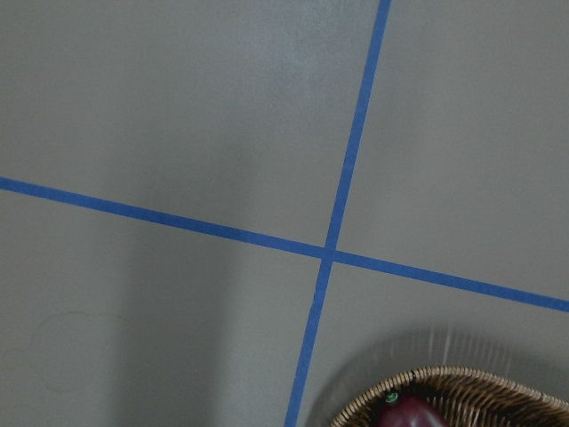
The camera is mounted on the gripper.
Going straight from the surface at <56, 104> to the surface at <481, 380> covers 41.9 cm.
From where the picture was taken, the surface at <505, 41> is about 37.2 cm away.
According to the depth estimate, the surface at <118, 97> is 35.6 cm from the camera.
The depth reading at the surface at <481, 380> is 32.1 cm.
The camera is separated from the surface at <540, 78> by 37.2 cm.
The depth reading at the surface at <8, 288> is 34.7 cm.
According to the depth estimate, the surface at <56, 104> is 35.4 cm from the camera.
